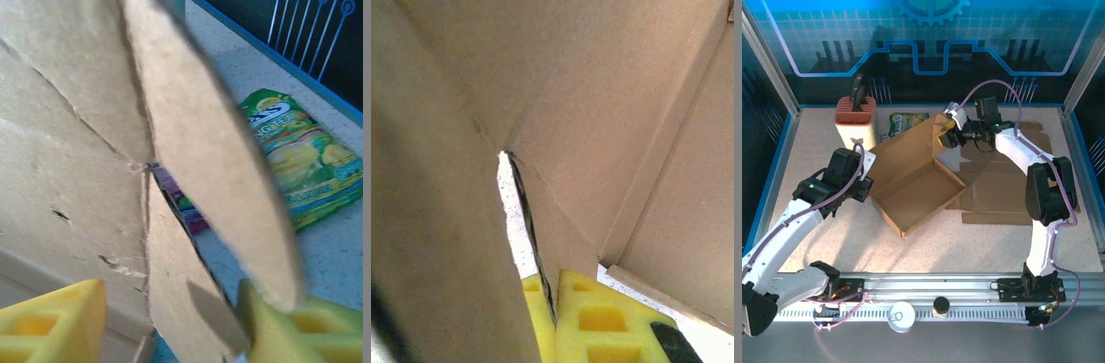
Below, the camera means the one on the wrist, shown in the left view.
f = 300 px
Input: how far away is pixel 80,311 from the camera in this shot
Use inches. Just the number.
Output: 2.8
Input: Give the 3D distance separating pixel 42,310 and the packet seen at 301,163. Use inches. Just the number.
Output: 10.0
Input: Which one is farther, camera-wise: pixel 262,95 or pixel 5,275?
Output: pixel 262,95
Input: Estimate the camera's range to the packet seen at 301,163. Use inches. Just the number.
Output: 10.8
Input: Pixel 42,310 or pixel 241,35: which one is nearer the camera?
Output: pixel 42,310
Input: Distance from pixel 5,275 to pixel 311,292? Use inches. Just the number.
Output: 10.6
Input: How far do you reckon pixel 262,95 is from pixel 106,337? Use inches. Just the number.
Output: 11.8
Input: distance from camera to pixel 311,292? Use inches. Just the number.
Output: 9.7
